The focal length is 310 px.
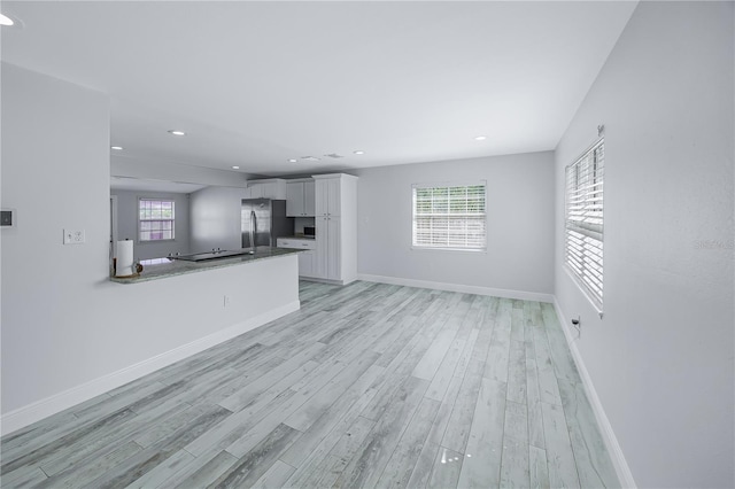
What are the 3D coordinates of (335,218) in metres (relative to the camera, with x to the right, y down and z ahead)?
(-0.63, -0.51, 6.25)

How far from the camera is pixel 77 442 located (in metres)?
1.93

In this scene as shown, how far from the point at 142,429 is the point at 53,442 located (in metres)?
0.49

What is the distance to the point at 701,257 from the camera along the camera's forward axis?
101cm

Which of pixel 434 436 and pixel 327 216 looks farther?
pixel 327 216

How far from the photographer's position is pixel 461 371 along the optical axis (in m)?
2.82

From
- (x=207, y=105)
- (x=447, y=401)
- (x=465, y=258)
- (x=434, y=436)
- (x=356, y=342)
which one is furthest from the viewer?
(x=465, y=258)

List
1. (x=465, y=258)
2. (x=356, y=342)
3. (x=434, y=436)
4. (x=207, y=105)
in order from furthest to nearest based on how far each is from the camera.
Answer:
(x=465, y=258)
(x=356, y=342)
(x=207, y=105)
(x=434, y=436)

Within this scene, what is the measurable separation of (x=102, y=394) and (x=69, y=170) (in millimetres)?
1711

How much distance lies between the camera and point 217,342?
3.41 metres

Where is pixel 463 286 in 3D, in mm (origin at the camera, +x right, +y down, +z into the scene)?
(1716, 750, 5637)

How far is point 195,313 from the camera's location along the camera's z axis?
3225mm

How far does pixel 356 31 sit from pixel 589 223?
2.32 meters

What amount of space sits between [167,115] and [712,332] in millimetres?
3959

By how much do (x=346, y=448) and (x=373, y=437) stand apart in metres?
0.19

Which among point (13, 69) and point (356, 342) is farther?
point (356, 342)

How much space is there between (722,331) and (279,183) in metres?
6.90

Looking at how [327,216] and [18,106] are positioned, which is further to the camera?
[327,216]

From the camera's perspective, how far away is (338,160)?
5496mm

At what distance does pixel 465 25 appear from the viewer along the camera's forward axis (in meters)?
1.68

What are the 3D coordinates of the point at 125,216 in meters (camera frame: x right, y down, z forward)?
(-5.81, -0.68, 7.57)

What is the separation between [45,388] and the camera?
2184 mm

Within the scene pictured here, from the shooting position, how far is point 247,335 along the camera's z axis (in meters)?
3.64
